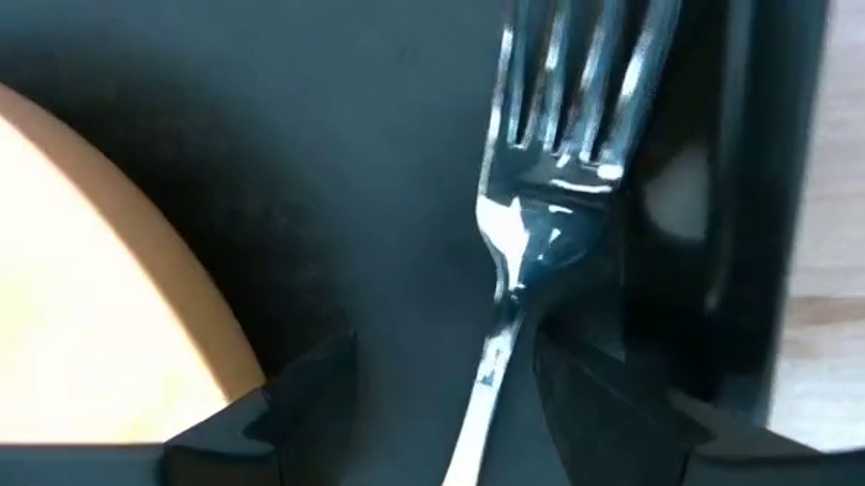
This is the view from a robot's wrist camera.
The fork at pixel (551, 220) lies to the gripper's right.
